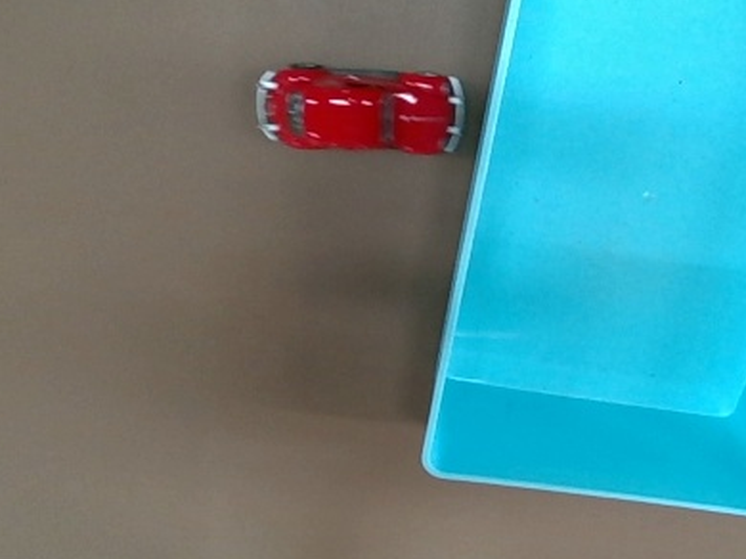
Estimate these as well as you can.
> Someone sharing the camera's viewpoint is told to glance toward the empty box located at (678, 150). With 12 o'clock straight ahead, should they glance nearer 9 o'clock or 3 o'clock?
3 o'clock
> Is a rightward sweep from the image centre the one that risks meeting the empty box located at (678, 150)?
yes
